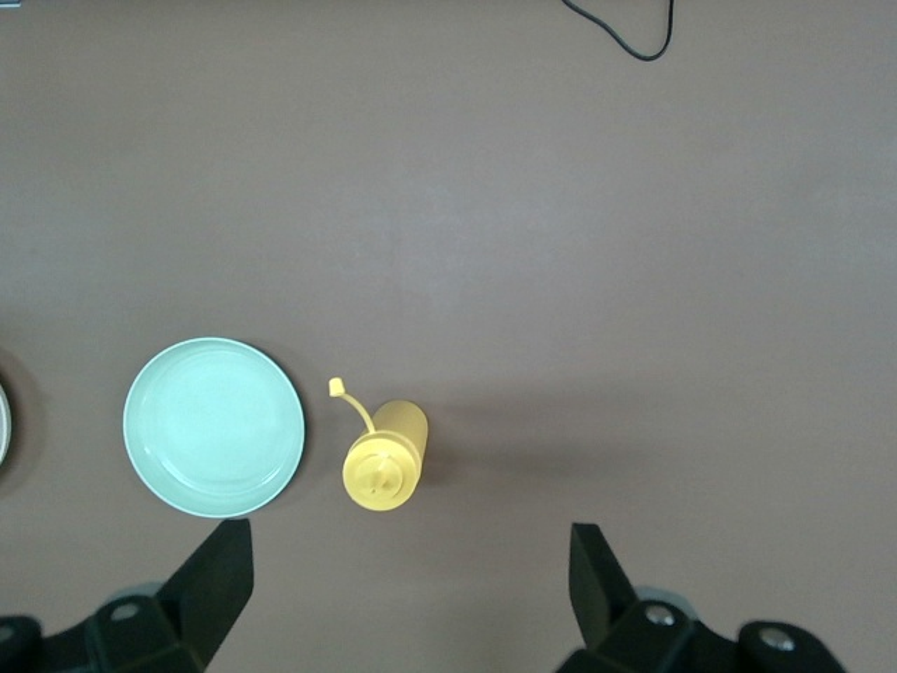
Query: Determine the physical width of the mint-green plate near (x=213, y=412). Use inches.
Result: That'd be about 7.7 inches.
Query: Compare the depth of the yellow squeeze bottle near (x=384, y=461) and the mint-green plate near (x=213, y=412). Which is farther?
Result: The mint-green plate sits farther back.
